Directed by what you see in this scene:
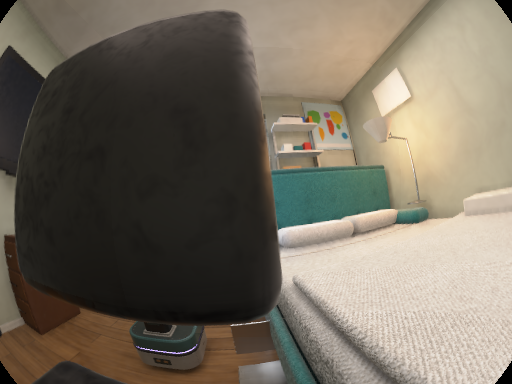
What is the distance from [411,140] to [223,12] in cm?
237.8

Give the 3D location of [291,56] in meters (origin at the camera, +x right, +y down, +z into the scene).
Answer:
(0.448, -1.711, 1.869)

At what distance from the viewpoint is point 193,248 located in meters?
0.139

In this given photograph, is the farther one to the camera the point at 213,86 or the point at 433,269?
the point at 433,269

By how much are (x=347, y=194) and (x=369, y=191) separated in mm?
356

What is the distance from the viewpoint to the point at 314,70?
6.998 ft

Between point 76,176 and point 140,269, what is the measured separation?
0.412 feet

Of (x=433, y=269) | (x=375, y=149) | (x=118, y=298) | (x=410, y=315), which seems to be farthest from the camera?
(x=375, y=149)

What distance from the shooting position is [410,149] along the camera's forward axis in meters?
1.626

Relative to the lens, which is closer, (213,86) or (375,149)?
(213,86)

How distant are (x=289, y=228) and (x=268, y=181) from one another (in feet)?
4.709

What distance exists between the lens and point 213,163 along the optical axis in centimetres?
15.0

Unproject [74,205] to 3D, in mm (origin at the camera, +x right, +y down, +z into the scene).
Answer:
(-192, 14, 128)

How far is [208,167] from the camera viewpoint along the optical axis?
149mm

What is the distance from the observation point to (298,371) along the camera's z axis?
0.320 metres

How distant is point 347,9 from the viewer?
3.448 feet

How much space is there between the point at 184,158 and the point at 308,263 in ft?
3.204

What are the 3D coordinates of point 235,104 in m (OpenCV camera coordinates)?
(-0.020, -0.084, 0.162)

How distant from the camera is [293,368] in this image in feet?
1.117

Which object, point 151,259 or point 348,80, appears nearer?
point 151,259

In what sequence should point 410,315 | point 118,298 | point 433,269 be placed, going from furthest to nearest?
1. point 433,269
2. point 410,315
3. point 118,298

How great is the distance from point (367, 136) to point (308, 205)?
162.7 cm

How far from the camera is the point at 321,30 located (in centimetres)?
141.0
